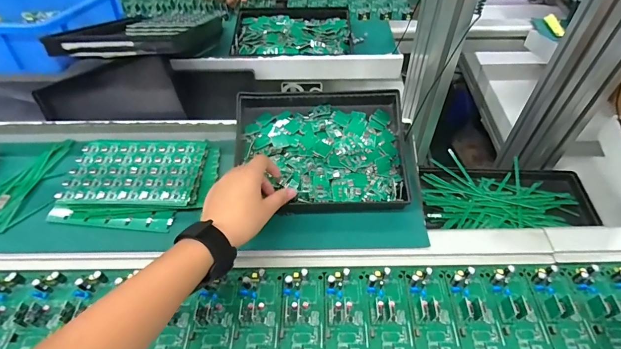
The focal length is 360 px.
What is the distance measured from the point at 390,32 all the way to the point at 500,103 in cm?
28.7

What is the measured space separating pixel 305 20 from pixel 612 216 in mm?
696

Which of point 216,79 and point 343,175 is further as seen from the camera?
point 216,79

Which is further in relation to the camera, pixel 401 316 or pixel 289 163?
pixel 289 163

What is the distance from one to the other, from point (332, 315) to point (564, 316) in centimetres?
25.2

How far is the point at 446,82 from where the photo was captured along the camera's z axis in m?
0.498

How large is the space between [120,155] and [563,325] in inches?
23.13

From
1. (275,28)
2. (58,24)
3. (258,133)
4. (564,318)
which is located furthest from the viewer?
(275,28)

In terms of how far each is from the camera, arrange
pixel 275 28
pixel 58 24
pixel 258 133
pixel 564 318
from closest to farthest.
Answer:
pixel 564 318 < pixel 258 133 < pixel 58 24 < pixel 275 28

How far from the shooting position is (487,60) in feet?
2.852

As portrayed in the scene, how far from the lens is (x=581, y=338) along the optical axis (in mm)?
373

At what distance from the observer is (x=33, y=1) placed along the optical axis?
0.743 m

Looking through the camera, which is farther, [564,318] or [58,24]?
[58,24]

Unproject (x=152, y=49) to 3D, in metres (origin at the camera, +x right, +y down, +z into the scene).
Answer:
(-0.224, -0.177, 0.521)

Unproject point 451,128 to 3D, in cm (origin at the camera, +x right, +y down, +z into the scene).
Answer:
(60.1, -19.7, 151.6)

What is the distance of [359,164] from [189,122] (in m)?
0.253

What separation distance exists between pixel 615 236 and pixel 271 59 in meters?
0.567

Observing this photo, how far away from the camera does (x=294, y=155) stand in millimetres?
490

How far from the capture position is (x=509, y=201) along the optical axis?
58.0 cm

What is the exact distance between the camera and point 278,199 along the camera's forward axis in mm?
408

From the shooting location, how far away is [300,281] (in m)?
0.419

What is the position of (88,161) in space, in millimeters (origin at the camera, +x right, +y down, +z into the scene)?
(-305, -18, 506)

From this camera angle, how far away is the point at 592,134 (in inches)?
22.42
